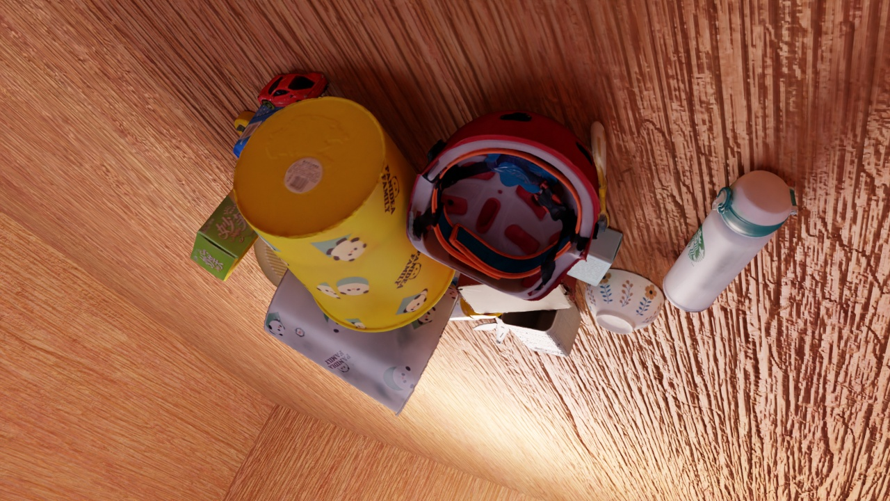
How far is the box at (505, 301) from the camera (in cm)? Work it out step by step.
Opposite edges: (459, 293), (573, 302)
True span across the line of sight ~ 17.1 cm
Span in pixels = sqrt((573 - 459)**2 + (302 - 293)**2) = 114 px
Focal length ~ 640 px
Depth = focal length * true span / span in pixels = 640 * 17.1 / 114 = 96.0 cm
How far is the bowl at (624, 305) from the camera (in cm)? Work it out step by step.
Opposite edges: (585, 300), (664, 300)
True span across the line of sight ~ 11.5 cm
Span in pixels = 664 - 585 = 79 px
Depth = focal length * true span / span in pixels = 640 * 11.5 / 79 = 93.2 cm
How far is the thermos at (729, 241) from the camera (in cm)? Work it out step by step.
Opposite edges: (780, 177), (667, 299)
True span across the line of sight ~ 18.6 cm
Span in pixels = sqrt((780 - 667)**2 + (299 - 177)**2) = 166 px
Depth = focal length * true span / span in pixels = 640 * 18.6 / 166 = 71.7 cm
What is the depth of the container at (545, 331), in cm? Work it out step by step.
Opposite edges: (502, 323), (580, 314)
True span across the line of sight ~ 12.7 cm
Span in pixels = sqrt((580 - 502)**2 + (323 - 314)**2) = 79 px
Depth = focal length * true span / span in pixels = 640 * 12.7 / 79 = 102.9 cm
